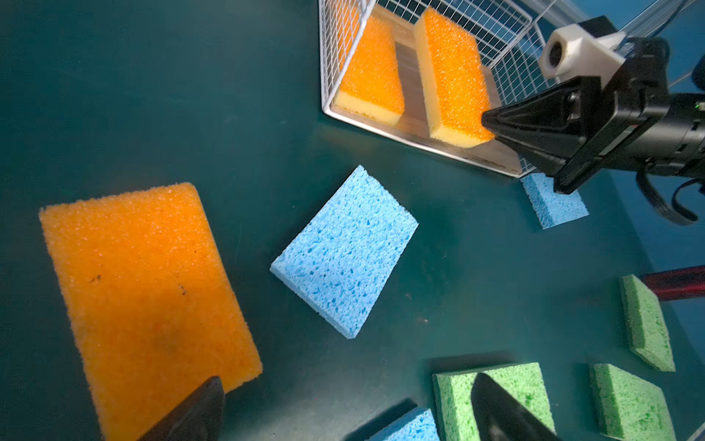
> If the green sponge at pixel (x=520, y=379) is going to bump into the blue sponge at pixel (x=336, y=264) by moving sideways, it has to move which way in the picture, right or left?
Left.
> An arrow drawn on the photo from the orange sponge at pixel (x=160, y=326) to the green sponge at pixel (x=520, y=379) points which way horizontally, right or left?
Right.
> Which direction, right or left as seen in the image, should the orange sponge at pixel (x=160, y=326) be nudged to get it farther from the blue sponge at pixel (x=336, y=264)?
Left.
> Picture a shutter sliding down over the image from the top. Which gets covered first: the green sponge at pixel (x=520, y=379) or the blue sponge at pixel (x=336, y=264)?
The blue sponge.
